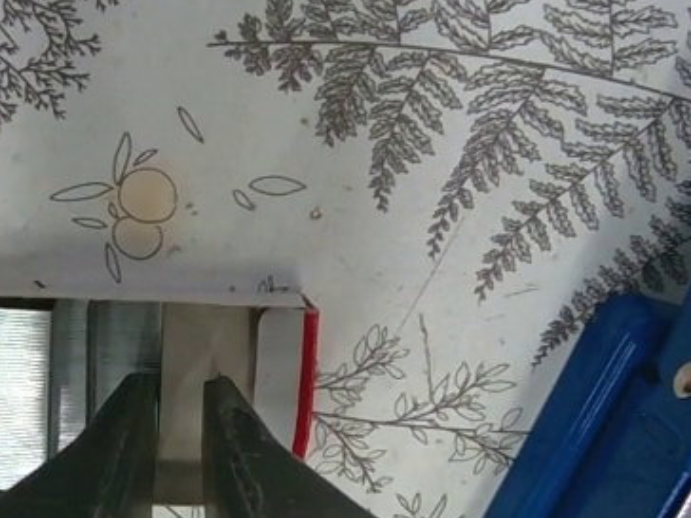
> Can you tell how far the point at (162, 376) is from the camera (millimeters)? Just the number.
143
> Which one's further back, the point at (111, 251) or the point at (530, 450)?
point at (530, 450)
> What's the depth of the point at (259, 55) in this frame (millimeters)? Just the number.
134
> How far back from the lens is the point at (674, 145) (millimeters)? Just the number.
153
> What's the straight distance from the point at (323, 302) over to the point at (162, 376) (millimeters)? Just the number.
32
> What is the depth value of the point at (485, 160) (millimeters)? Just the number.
147
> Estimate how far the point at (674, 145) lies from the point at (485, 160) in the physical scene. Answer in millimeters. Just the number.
32
